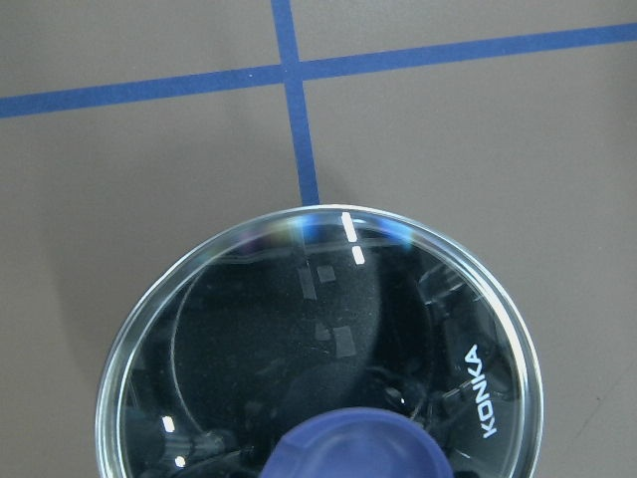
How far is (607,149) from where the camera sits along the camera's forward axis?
276mm

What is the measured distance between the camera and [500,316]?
8.88 inches

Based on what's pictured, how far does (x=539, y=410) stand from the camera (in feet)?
0.726

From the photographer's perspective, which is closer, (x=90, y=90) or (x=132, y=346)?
(x=132, y=346)

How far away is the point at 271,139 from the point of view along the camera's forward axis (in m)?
0.253

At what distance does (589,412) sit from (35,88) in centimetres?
37.5

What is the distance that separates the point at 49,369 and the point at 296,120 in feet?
0.632

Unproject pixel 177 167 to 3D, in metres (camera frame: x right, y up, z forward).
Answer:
(-0.076, 0.039, 0.249)

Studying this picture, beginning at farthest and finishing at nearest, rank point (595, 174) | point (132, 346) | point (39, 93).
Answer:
point (595, 174), point (39, 93), point (132, 346)

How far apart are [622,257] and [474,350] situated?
12.9 cm

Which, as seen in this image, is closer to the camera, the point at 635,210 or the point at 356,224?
the point at 356,224

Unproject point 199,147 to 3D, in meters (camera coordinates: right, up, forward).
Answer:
(-0.064, 0.050, 0.249)

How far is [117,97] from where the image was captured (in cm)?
24.2

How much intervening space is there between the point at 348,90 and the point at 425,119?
4.6 centimetres

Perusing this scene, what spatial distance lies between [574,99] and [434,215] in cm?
10.7

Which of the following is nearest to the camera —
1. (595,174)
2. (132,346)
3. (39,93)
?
(132,346)

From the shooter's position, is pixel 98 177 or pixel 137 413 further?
pixel 98 177

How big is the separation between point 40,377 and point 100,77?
6.52 inches

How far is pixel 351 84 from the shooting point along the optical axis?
10.03 inches

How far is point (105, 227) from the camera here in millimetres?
248

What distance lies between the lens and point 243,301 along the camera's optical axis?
0.768 ft

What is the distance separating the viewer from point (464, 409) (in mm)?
233

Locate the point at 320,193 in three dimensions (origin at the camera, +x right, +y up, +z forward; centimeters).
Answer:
(0.1, 2.6, 25.9)
